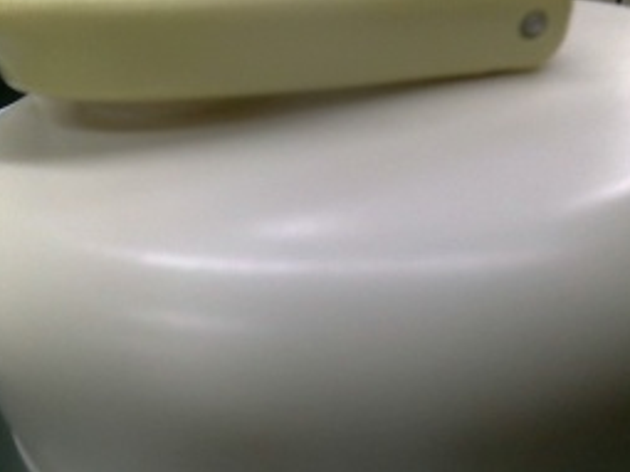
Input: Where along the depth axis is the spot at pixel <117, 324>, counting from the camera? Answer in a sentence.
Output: In camera coordinates, the spot at pixel <117, 324> has a depth of 4.8 cm.
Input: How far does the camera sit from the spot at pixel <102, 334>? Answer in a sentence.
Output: The z-distance from the camera to the spot at pixel <102, 334> is 4.8 cm.
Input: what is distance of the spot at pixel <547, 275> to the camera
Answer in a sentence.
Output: The camera sees the spot at pixel <547, 275> at a depth of 4.6 cm.
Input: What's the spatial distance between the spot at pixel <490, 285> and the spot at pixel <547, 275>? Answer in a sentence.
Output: The distance of the spot at pixel <490, 285> from the spot at pixel <547, 275> is about 0.5 cm.
